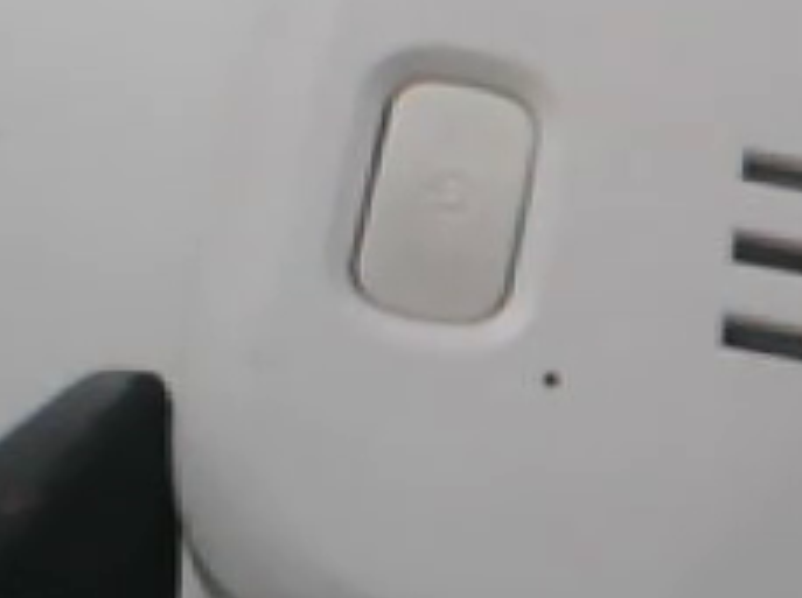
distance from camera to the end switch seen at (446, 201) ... 0.123 m
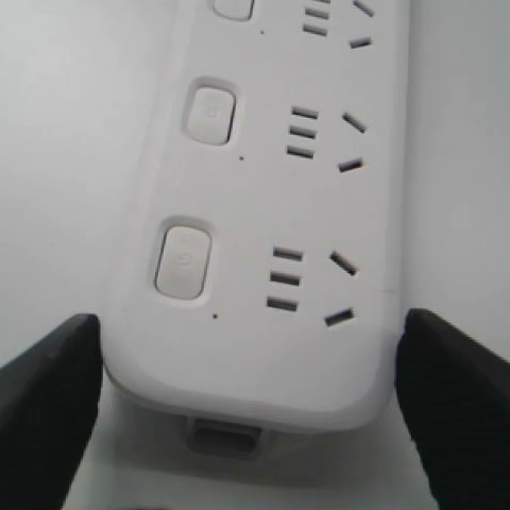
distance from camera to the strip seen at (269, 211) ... 0.132 m
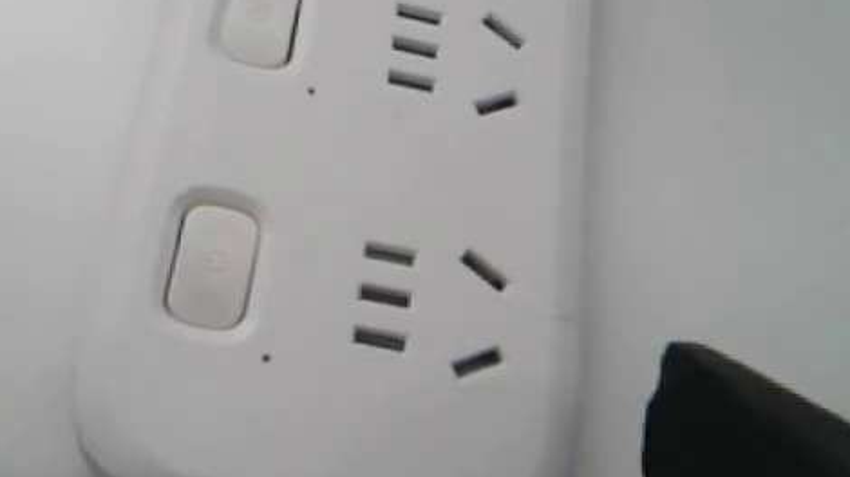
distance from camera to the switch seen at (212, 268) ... 0.124 m
